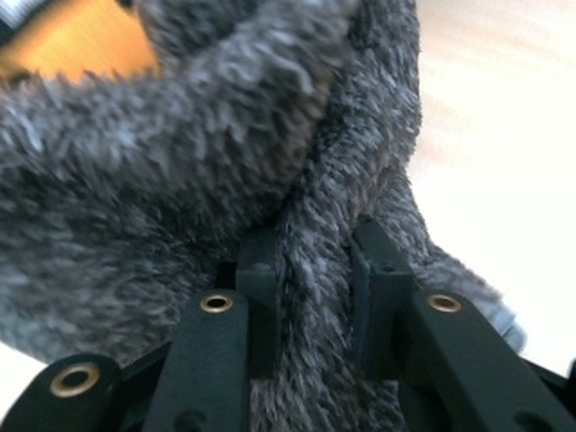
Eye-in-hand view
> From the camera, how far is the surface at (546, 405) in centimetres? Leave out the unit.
5.0
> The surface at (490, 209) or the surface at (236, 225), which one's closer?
surface at (236, 225)
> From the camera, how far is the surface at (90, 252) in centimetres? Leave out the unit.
8.9
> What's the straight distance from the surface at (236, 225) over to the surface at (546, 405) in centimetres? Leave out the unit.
6.7
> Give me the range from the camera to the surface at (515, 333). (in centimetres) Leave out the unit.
10.9
